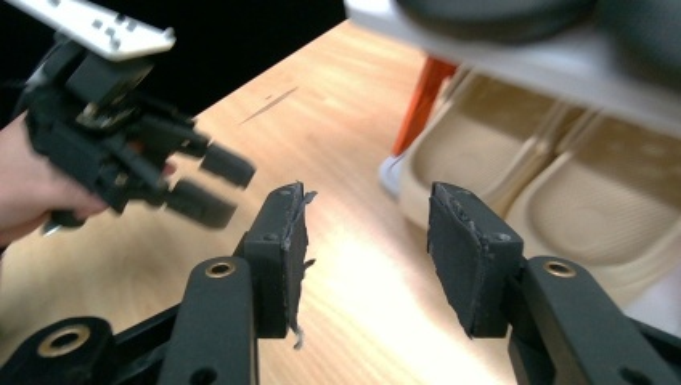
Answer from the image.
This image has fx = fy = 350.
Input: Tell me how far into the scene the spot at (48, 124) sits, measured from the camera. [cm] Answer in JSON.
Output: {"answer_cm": 19.7}
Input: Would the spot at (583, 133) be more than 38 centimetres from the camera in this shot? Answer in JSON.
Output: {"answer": false}
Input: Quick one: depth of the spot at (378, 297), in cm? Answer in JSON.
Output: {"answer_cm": 26.5}
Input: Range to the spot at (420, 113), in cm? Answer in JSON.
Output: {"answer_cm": 31.5}
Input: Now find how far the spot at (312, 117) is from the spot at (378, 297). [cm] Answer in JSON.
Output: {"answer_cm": 23.2}
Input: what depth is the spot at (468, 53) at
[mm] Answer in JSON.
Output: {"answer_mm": 158}
